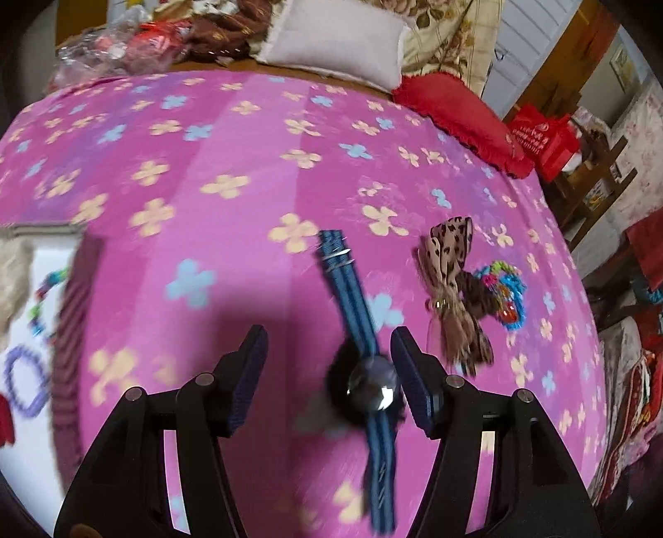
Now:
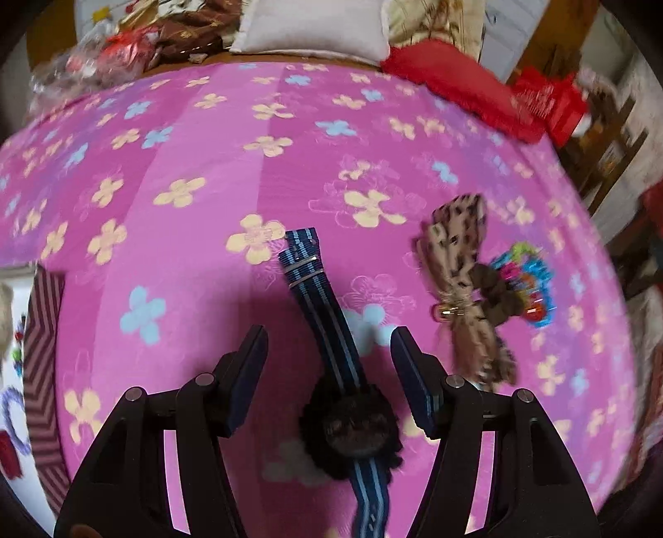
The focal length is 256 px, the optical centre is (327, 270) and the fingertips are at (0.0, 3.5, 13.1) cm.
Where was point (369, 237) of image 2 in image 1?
[380, 243]
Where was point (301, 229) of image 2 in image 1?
[332, 230]
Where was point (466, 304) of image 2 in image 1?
[453, 300]
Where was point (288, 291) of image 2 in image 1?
[321, 275]
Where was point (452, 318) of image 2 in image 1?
[442, 309]
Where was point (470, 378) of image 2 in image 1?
[457, 358]
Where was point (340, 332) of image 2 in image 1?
[363, 309]
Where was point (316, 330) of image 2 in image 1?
[344, 306]
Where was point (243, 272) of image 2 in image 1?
[284, 258]
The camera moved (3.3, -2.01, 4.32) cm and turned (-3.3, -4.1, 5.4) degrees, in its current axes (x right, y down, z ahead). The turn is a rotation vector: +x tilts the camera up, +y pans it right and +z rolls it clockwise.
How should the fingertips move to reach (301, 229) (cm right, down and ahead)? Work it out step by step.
In image 1: (332, 230)
Lens distortion: small
Without the rotation = (332, 230) rotated by (3.3, 4.1, -5.4) degrees = (346, 213)
Shift in x = 346 - 301 = 45 px
Pixels from centre = 346 - 327 = 19 px
Depth = (focal length · move right - pixels from centre · move ahead) / shift = (256 · 3.3 - 19 · 4.32) / 45 = (844.8 - 82.08) / 45 = 762.72 / 45 = 16.9 cm
Right of the camera = (x - centre x) · depth / focal length = (301 - 327) · 16.9 / 256 = -1.7 cm
Down from the camera = (y - centre y) · depth / focal length = (229 - 270) · 16.9 / 256 = -2.7 cm
Offset = (right, down, depth) - fingertips = (-1.7, -2.7, 16.9) - (0.0, 3.5, 13.1) = (-1.7, -6.2, 3.8) cm
Would closing now pinch that exact spot? no
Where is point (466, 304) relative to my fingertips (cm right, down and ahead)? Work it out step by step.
In image 1: (453, 300)
Lens distortion: too large to triangulate
Estimated depth ≈ 15.6 cm
Right of the camera ≈ 9.5 cm
Down from the camera ≈ 2.4 cm
Offset = (right, down, depth) - fingertips = (9.5, 2.4, 15.6) - (0.0, 3.5, 13.1) = (9.5, -1.1, 2.5) cm
Would closing now pinch that exact spot? no
